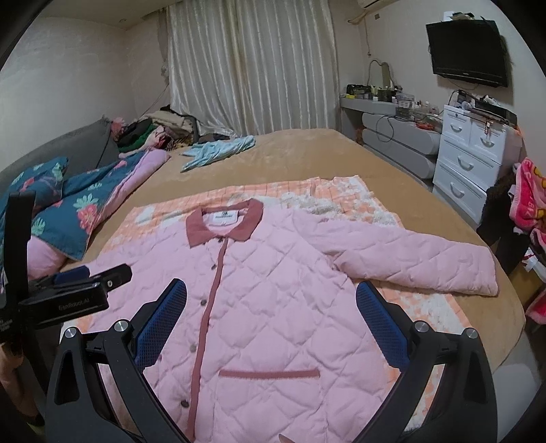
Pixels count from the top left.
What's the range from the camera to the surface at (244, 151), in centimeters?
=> 128.8
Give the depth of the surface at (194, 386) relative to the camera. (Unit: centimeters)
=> 22.1
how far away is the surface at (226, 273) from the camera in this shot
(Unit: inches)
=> 16.9
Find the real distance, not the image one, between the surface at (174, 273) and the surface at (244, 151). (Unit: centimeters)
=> 103.1
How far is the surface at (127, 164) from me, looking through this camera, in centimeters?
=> 111.3
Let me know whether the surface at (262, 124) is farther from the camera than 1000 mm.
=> Yes.
